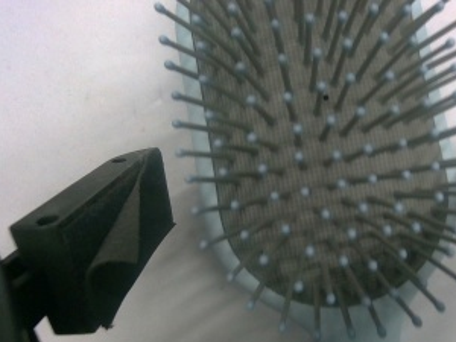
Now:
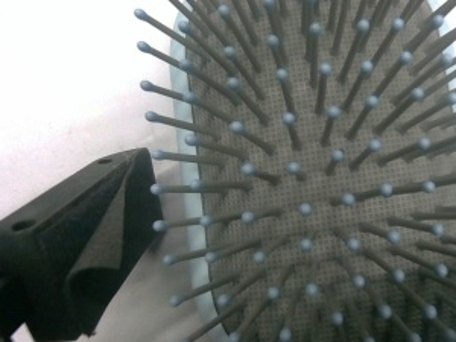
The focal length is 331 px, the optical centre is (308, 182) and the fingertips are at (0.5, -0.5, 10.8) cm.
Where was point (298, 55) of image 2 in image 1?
[293, 39]
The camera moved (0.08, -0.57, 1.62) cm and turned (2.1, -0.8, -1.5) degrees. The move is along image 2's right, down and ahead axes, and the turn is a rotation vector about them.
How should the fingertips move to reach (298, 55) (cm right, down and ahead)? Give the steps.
Same point in image 1: (293, 39)
Lens distortion: small
With the camera's turn undone = (293, 39) rotated by (-2.1, 0.8, 1.5) degrees = (301, 53)
Shift in x = 301 − 298 = 3 px, too small to triangulate
Depth by eye ≈ 9.6 cm
Right of the camera = (x − centre x) × depth / focal length = (298 − 308) × 9.6 / 331 = -0.3 cm
Down from the camera = (y − centre y) × depth / focal length = (55 − 182) × 9.6 / 331 = -3.7 cm
From the fingertips = (right, down, depth) − fingertips = (-0.3, -3.7, 9.6) − (0.5, -0.5, 10.8) = (-0.8, -3.2, -1.2) cm
If I closed now, would that point be between the fingertips? no
